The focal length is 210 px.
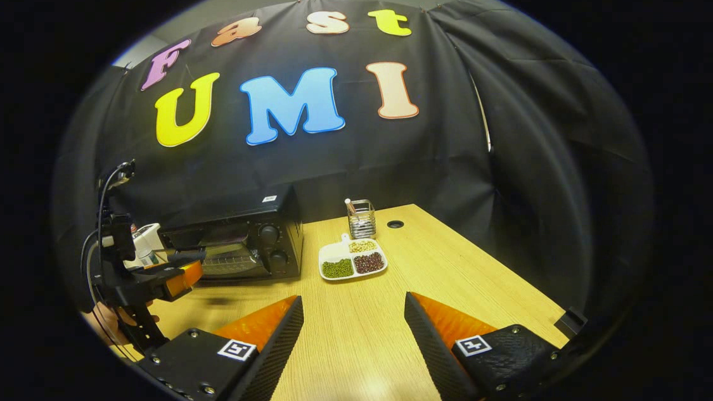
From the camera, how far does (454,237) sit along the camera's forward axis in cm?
50.3

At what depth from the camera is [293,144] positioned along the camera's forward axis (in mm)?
626

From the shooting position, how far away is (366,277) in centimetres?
40.1

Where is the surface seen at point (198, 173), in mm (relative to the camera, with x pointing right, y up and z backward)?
(-581, 128, -580)

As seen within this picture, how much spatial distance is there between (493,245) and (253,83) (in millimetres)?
1229

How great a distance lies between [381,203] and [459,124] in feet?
1.62

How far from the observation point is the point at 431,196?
77.0 centimetres

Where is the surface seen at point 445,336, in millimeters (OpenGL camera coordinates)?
(47, -78, -74)

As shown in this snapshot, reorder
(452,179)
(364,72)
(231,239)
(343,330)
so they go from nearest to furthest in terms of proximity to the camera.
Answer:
(343,330) → (231,239) → (364,72) → (452,179)

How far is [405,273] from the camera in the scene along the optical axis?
1.290 feet

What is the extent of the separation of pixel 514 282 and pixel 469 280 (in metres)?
0.11

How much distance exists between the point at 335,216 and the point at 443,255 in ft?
1.34

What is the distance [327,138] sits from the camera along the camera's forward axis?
0.64m

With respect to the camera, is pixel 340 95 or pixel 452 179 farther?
pixel 452 179

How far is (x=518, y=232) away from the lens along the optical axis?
2.057 feet

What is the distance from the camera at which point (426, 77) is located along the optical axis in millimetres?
645

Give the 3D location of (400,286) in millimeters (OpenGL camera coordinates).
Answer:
(87, -188, -357)

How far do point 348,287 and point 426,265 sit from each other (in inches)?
6.93

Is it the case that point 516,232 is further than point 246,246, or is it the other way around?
point 516,232

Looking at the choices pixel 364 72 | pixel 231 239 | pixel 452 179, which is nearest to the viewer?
pixel 231 239

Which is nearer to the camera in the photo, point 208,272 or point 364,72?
point 208,272

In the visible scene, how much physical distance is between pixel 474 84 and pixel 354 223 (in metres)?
0.87

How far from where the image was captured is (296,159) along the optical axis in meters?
0.64
